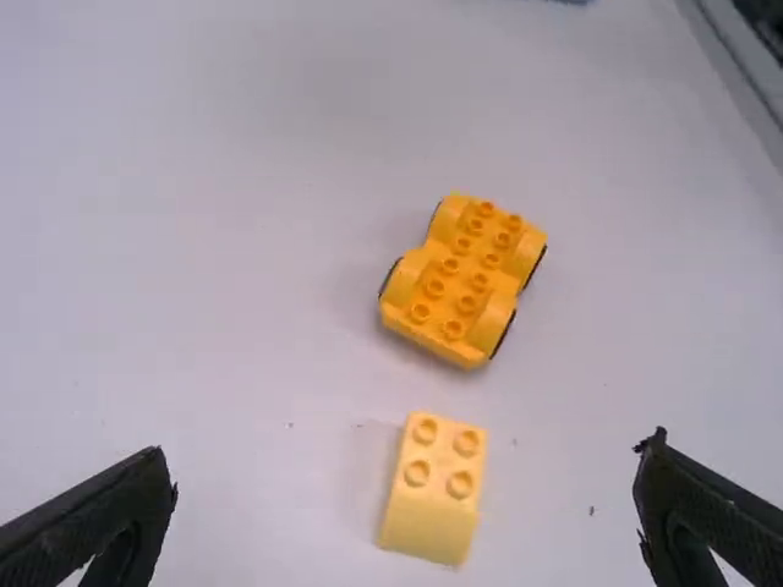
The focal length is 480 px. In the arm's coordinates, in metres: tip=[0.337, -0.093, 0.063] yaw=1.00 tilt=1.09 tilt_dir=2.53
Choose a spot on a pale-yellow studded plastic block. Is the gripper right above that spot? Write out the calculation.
Pale-yellow studded plastic block: pixel (431, 519)
Where the gripper would land: (384, 550)
Error right in the image ≈ 0.016 m
Error up in the image ≈ 0.009 m
Image right, in the arm's axes = (cos(yaw), sin(yaw)) = (cos(1.00), sin(1.00)) = (0.540, 0.841)
Image up, in the arm's axes = (-sin(yaw), cos(yaw)) = (-0.841, 0.540)
Move = error right × image right + error up × image up = 0.016 × (0.540, 0.841) + 0.009 × (-0.841, 0.540) = (0.001, 0.018) m
Goal = tip + move = (0.337, -0.093) + (0.001, 0.018) = (0.338, -0.075) m
Length of the move = √(0.001² + 0.018²) = 0.018 m
Lined up (within 0.02 m)? 0.018 < 0.02, so yes
